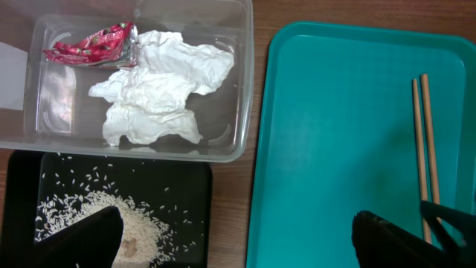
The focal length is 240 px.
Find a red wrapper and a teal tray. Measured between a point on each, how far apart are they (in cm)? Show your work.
Red wrapper: pixel (105, 50), depth ≈ 31.8 cm
Teal tray: pixel (336, 160), depth ≈ 34.8 cm
Gap in the image plane ≈ 35.1 cm
Depth gap = 34.8 − 31.8 = 3.0 cm
Straight-line distance = √(gap in the image plane² + depth gap²) = √(35.1² + 3.0²) = 35.2 cm
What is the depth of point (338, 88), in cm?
35.2
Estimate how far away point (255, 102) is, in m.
0.35
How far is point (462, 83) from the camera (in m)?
0.35
